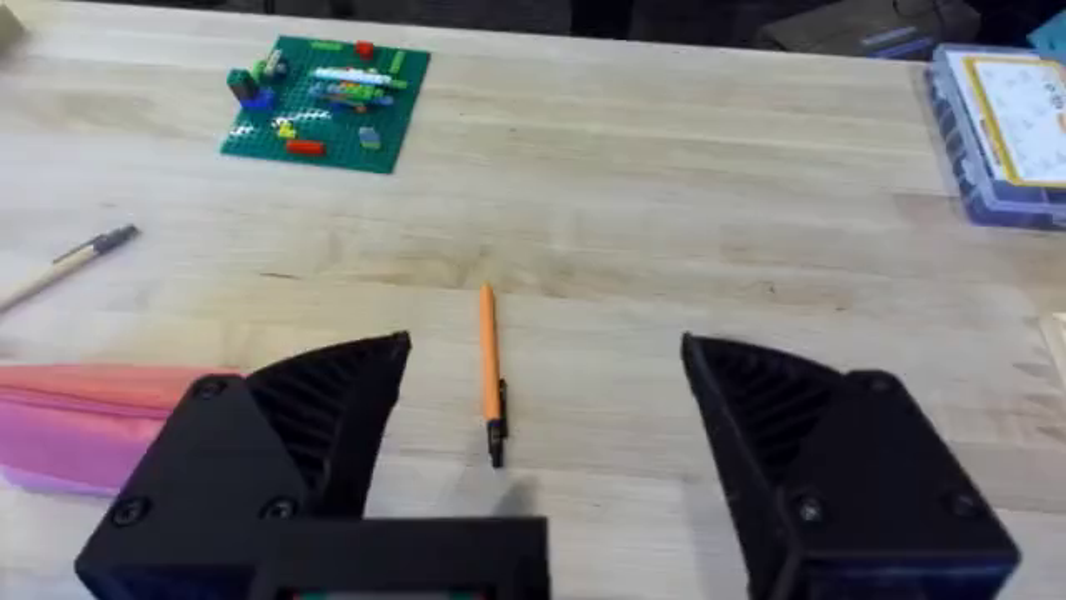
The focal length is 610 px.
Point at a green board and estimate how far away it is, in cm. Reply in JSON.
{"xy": [330, 125], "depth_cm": 57.3}
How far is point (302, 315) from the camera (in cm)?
48.1
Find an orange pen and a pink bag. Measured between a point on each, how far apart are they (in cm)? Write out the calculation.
Orange pen: pixel (493, 402), depth ≈ 43.9 cm
Pink bag: pixel (84, 410), depth ≈ 35.8 cm
Difference in the image plane ≈ 23.5 cm
Depth difference = 43.9 - 35.8 = 8.1 cm
Straight-line distance = sqrt(difference in the image plane^2 + depth difference^2) = sqrt(23.5^2 + 8.1^2) = 24.9 cm
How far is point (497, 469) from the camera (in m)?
0.426
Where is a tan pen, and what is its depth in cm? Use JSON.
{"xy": [105, 242], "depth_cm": 50.2}
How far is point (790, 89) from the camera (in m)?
0.616
